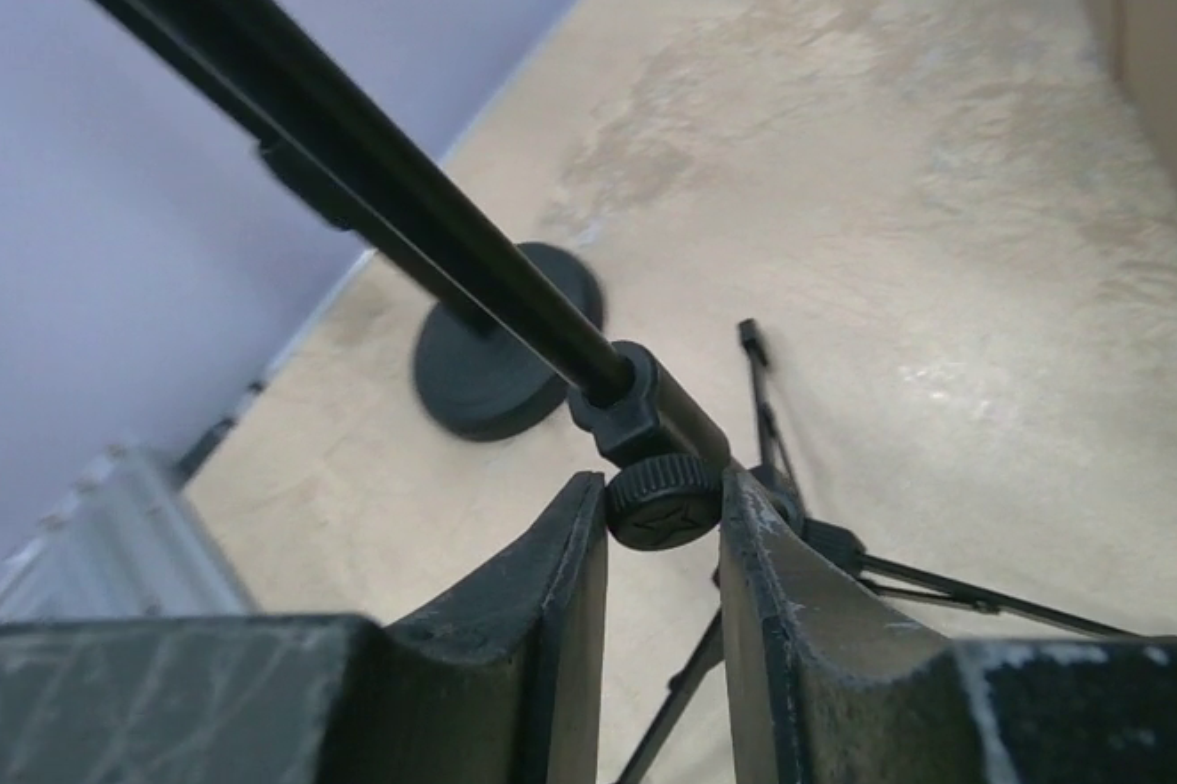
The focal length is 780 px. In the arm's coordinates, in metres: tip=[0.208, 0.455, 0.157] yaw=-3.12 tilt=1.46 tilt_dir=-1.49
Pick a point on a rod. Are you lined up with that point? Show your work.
Rod: at (192, 4)
Spot straight below the gripper: (660, 534)
Error right in the picture ≈ 0.003 m
Error up in the picture ≈ 0.004 m
Picture right, in the arm's axes = (cos(yaw), sin(yaw)) = (cos(-3.12), sin(-3.12)) = (-1.000, -0.022)
Picture up, in the arm's axes = (-sin(yaw), cos(yaw)) = (0.022, -1.000)
Move = error right × picture right + error up × picture up = 0.003 × (-1.000, -0.022) + 0.004 × (0.022, -1.000) = (-0.003, -0.004) m
Goal = tip + move = (0.208, 0.455) + (-0.003, -0.004) = (0.205, 0.451) m
Distance to move = √((-0.003)² + (-0.004)²) = 0.005 m
Lined up (within 0.02 m)? 0.005 < 0.02, so yes
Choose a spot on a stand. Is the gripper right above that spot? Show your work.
Stand: at (952, 596)
Spot straight below the gripper: (660, 534)
Error right in the picture ≈ 0.041 m
Error up in the picture ≈ 0.029 m (measured parallel to the ground, though from here the point appears below the landing spot)
Picture right, in the arm's axes = (cos(yaw), sin(yaw)) = (cos(-3.12), sin(-3.12)) = (-1.000, -0.022)
Picture up, in the arm's axes = (-sin(yaw), cos(yaw)) = (0.022, -1.000)
Move = error right × picture right + error up × picture up = 0.041 × (-1.000, -0.022) + 0.029 × (0.022, -1.000) = (-0.040, -0.030) m
Goal = tip + move = (0.208, 0.455) + (-0.040, -0.030) = (0.168, 0.425) m
Distance to move = √((-0.040)² + (-0.030)²) = 0.050 m
Lined up (within 0.02 m)? 0.050 ≥ 0.02, so no
